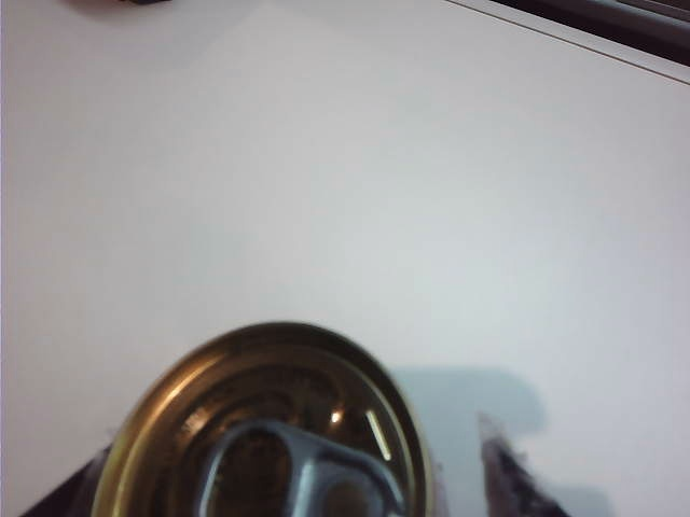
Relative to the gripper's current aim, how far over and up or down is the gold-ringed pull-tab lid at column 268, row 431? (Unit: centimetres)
0.4 left, 1.7 up
